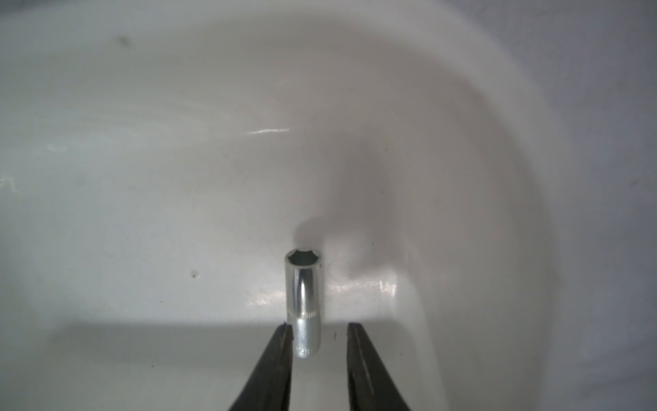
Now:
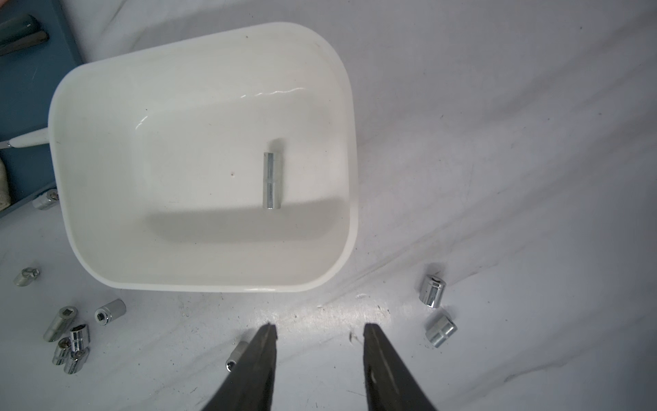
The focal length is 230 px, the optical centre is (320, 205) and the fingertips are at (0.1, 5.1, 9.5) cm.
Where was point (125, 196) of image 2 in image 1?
[15, 308]
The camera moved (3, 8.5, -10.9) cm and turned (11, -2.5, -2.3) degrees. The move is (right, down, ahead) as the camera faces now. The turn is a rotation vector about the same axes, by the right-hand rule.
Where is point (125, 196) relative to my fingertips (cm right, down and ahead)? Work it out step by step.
In image 1: (15, 308)
Lens distortion: small
Without the rotation = (15, 308) rotated by (-11, 2.5, 2.3) degrees = (7, 345)
Parallax in y = 345 - 196 = 149 px
Pixels from centre = 345 - 205 = 140 px
Depth = (focal length · move down - pixels from centre · move ahead) / parallax = (230 · 8.5 - 140 · (-10.9)) / 149 = (1955 - (-1526)) / 149 = 3481 / 149 = 23.4 cm
Right of the camera = (x - centre x) · depth / focal length = (125 - 320) · 23.4 / 230 = -19.8 cm
Down from the camera = (y - centre y) · depth / focal length = (196 - 205) · 23.4 / 230 = -0.9 cm
Offset = (right, down, depth) - fingertips = (-19.8, -0.9, 23.4) - (0.1, 5.1, 9.5) = (-19.9, -6.0, 13.9) cm
Between the fingers? no
